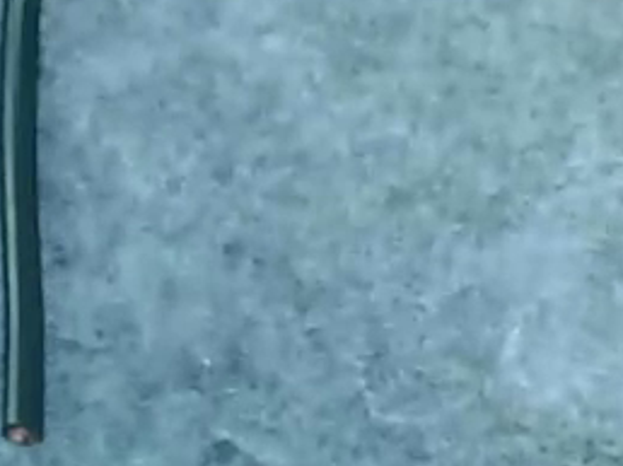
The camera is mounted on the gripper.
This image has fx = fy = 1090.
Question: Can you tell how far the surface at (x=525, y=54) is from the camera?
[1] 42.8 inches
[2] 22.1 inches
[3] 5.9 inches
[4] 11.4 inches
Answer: [3]

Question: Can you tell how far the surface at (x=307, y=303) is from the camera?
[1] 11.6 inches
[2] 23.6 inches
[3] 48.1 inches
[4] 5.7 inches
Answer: [4]

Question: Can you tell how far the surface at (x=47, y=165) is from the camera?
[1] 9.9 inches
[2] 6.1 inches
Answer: [2]

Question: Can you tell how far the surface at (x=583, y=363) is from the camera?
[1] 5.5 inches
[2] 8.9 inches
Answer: [1]

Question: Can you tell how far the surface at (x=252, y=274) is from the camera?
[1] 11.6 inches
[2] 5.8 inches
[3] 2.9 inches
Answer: [2]

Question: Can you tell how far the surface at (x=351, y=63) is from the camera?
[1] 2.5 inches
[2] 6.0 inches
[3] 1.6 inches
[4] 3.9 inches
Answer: [2]

